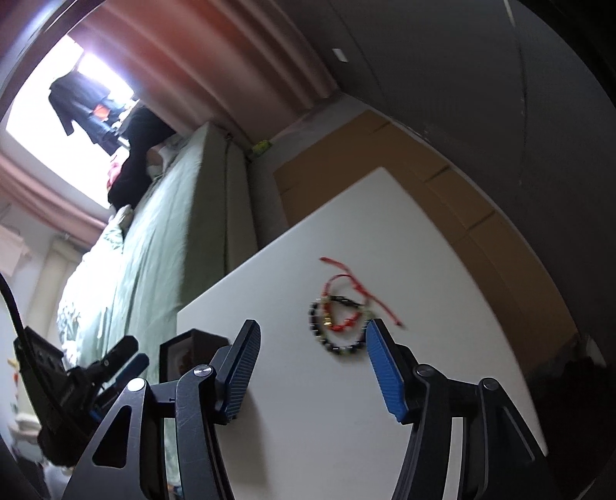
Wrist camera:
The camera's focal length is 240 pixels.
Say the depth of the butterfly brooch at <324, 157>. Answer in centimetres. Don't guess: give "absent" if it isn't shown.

absent

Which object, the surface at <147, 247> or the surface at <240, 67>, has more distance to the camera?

surface at <240, 67>

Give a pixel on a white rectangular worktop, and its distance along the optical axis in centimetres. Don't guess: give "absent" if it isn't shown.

<300, 404>, 20.9 centimeters

